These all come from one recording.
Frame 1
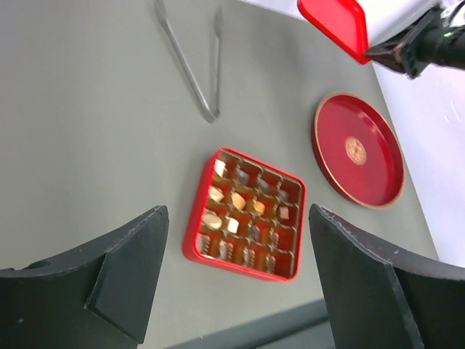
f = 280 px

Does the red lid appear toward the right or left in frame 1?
right
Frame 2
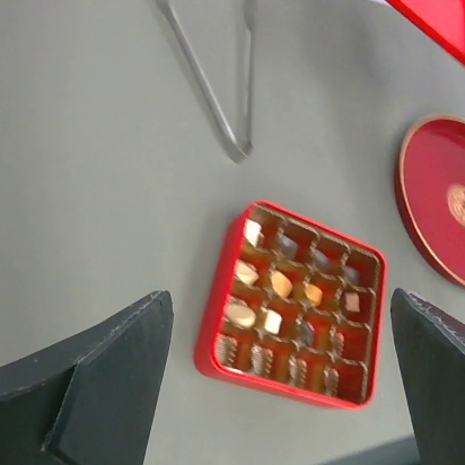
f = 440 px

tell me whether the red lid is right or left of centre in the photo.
right
